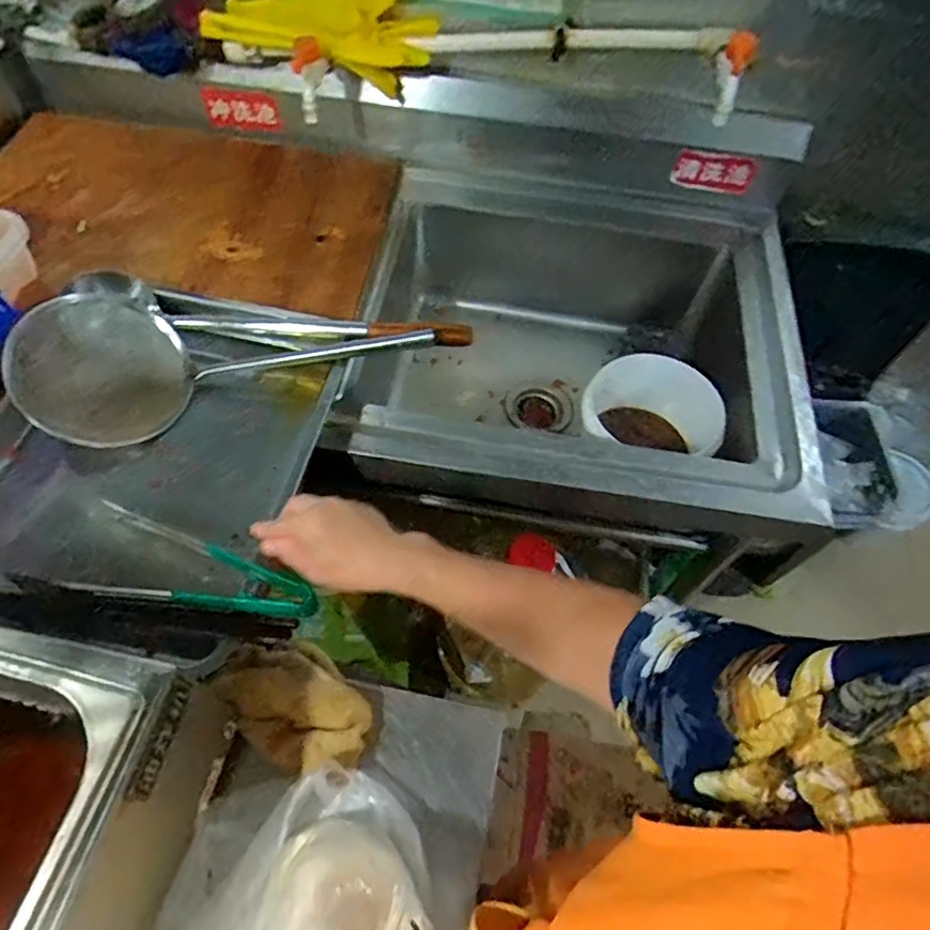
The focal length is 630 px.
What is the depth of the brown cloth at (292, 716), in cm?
54.4
